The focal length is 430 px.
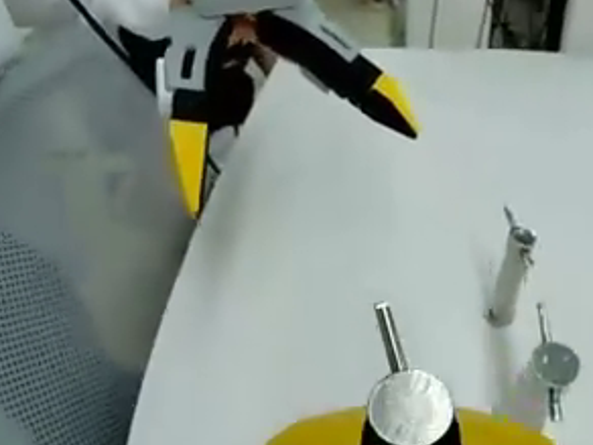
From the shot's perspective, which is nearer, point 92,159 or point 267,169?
point 92,159

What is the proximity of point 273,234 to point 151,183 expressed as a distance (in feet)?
0.34

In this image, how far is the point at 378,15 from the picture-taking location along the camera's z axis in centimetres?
314.5

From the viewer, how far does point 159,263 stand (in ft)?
1.00

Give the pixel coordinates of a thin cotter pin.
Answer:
(386, 330)

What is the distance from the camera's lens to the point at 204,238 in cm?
30.6

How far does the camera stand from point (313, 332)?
233 millimetres

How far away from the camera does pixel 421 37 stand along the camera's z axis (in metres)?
1.97

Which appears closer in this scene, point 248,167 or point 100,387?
point 100,387

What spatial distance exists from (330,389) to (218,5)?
225 millimetres

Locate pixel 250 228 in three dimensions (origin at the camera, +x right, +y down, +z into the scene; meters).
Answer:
(-0.033, 0.004, 0.305)

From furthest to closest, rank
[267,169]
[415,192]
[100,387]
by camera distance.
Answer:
[267,169] > [415,192] > [100,387]

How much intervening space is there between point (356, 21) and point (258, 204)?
3.18 meters

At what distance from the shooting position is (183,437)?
19.7 cm

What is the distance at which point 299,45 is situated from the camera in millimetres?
279

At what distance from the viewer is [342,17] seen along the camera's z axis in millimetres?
3186

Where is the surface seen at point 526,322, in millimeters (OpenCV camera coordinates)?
(126, 57, 209)

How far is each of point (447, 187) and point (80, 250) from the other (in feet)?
0.87
